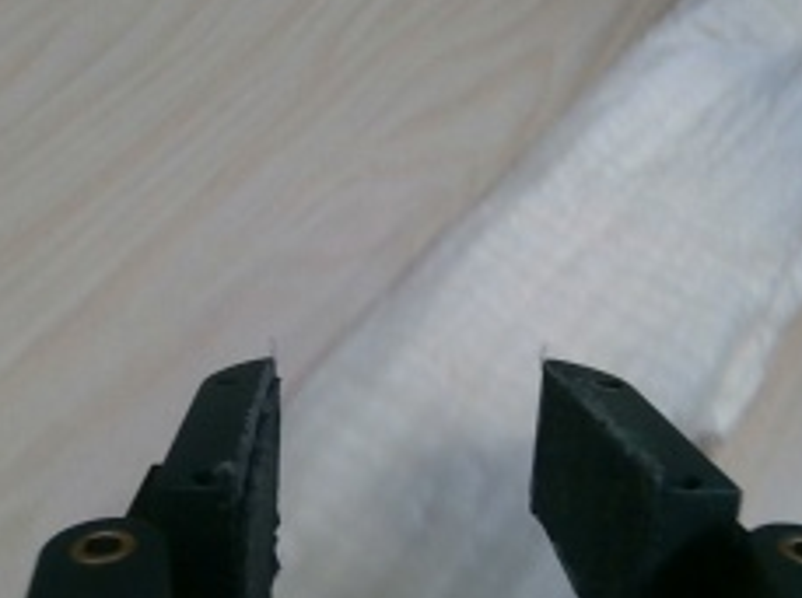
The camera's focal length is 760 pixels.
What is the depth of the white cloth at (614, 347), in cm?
19.1
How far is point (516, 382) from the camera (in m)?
0.19
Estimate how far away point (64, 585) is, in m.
0.06
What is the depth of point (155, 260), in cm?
20.5
